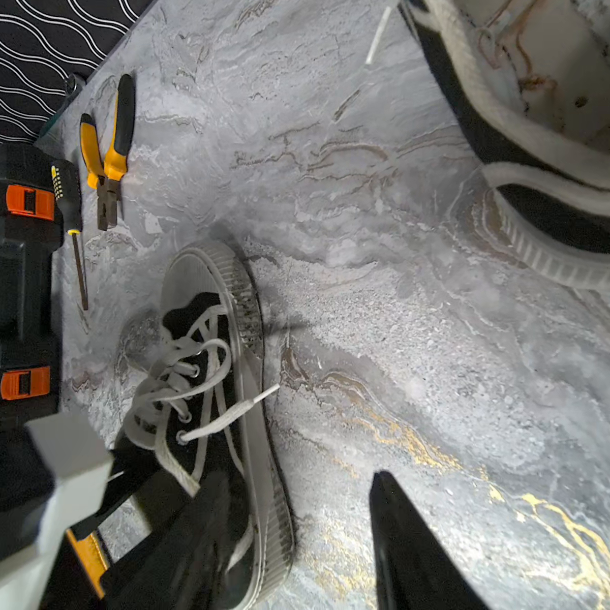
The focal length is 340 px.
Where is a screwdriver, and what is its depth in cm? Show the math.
Location: (63, 170)
Edges: (62, 159), (86, 310)
Span in pixels = √((86 − 62)² + (310 − 159)²) = 153 px
Real span ≈ 19.3 cm
Depth = focal length × real span ÷ span in pixels = 340 × 19.3 ÷ 153 = 42.9 cm
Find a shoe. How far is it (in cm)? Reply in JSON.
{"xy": [209, 392], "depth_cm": 24.8}
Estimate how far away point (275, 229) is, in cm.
26.5
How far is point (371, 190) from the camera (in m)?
0.220
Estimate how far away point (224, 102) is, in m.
0.300
